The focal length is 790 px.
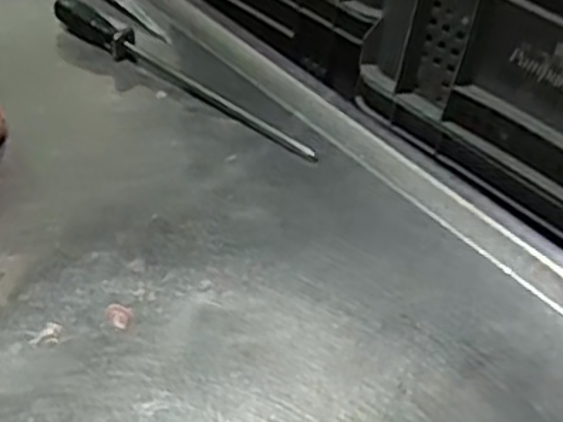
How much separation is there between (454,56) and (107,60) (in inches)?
16.73

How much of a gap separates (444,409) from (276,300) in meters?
0.180

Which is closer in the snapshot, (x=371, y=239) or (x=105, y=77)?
(x=371, y=239)

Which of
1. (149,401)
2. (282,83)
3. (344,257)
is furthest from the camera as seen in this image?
(282,83)

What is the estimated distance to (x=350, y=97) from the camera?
3.037 feet

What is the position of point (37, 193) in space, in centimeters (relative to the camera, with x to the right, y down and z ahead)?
(-25.2, -1.8, 81.5)

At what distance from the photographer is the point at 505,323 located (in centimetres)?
75.6

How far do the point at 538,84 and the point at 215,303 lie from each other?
0.381m

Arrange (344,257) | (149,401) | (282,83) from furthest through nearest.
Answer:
(282,83), (344,257), (149,401)

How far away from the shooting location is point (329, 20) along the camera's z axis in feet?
3.455

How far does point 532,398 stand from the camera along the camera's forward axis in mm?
702

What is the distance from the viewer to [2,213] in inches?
31.08

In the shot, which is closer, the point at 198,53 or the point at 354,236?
the point at 354,236

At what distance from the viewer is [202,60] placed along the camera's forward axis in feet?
3.310

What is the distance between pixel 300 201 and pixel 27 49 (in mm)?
413

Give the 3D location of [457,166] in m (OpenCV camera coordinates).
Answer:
(0.188, -0.047, 0.856)

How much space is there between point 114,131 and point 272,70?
0.686ft

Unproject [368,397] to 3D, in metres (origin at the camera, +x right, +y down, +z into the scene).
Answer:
(0.075, 0.160, 0.682)

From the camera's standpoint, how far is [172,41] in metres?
1.022

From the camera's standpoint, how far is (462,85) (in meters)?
0.837

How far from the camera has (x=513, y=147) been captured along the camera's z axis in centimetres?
81.8

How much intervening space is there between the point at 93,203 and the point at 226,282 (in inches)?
6.65

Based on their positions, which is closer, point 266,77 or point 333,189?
point 333,189
